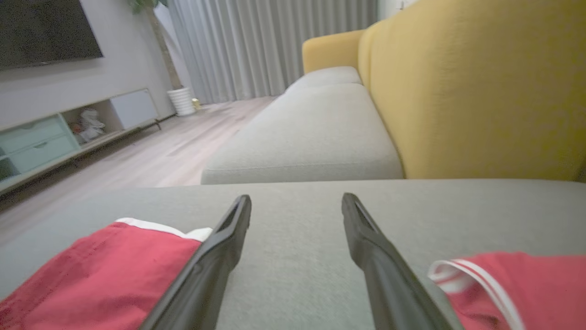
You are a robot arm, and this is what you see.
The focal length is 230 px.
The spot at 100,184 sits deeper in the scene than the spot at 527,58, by 123 cm.
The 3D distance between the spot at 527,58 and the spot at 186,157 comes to 185 cm.
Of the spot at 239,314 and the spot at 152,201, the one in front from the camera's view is the spot at 239,314.
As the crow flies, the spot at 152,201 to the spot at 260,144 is 33 cm.
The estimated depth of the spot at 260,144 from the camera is 66 cm.
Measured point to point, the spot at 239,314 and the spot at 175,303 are 17 cm apart.
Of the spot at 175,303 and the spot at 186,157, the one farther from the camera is the spot at 186,157.
